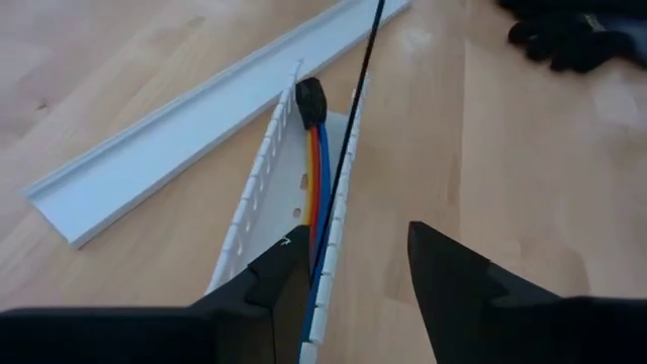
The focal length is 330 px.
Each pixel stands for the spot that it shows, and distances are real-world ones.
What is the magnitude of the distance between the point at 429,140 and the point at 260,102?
0.139 m

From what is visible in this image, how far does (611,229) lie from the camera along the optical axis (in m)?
0.233

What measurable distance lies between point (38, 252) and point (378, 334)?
0.195 metres

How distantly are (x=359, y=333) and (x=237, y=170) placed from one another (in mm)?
130

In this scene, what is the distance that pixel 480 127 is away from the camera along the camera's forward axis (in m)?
0.277

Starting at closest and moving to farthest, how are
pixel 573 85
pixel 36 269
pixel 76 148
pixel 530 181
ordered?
pixel 36 269 < pixel 76 148 < pixel 530 181 < pixel 573 85

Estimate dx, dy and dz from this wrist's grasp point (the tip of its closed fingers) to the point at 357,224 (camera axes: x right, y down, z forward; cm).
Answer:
(1.0, 0.7, 10.3)

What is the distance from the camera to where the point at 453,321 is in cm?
7.3

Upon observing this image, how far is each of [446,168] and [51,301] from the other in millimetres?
259

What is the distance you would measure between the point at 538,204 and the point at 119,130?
0.309 metres

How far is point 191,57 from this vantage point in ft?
0.939

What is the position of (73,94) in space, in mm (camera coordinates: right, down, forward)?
(-193, -69, 247)

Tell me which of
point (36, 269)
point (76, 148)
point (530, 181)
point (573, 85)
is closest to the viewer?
point (36, 269)

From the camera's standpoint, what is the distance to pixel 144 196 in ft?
0.681

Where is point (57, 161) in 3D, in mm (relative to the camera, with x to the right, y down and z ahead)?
(-178, -16, 215)

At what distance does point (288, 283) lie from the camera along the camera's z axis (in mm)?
70

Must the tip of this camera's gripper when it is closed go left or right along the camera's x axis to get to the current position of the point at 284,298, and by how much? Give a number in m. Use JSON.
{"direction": "left", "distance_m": 0.019}

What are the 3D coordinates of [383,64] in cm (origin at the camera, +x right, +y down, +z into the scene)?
(5.5, -11.5, 31.1)

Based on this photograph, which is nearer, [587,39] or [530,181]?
[530,181]

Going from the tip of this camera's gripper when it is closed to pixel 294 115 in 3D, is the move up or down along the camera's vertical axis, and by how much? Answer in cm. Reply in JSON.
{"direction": "up", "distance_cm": 7.4}

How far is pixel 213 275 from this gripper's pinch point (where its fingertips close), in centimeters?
10.6

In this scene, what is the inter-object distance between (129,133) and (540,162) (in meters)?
0.315

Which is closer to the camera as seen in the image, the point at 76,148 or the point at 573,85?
the point at 76,148

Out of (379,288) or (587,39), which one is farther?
(587,39)

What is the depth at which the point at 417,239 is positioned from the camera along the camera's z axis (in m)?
0.092

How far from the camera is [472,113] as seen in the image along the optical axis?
28.6 cm

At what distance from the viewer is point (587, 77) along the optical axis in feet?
1.113
